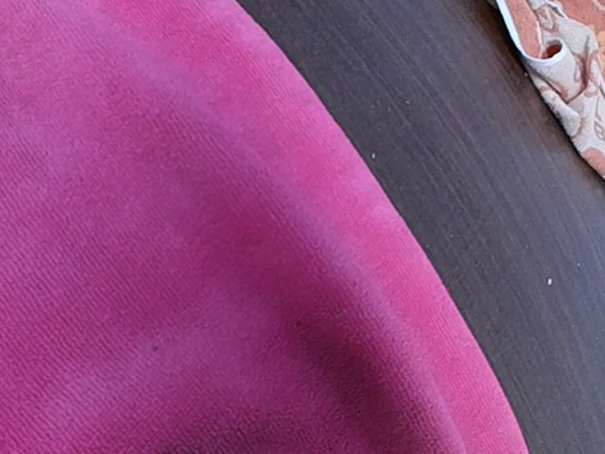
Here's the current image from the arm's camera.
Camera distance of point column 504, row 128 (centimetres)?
Approx. 23.7 cm
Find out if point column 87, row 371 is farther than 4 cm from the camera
Yes
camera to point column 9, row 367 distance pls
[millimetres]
Approx. 70 mm
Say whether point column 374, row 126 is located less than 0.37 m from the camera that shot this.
Yes
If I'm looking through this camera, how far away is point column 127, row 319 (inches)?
Approx. 3.5 in
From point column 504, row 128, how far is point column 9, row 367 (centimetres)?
Approx. 26.0 cm
